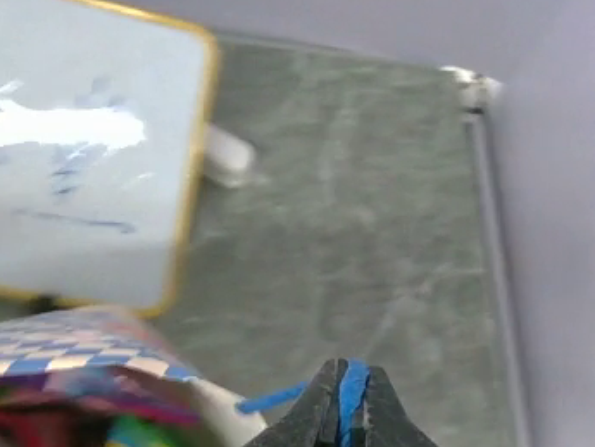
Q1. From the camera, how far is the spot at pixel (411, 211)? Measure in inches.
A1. Its depth is about 24.7 in.

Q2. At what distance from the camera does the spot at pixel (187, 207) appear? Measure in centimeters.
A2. Roughly 51.2 cm from the viewpoint.

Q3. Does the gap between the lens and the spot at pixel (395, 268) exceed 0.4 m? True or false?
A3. True

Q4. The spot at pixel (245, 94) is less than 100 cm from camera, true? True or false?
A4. True

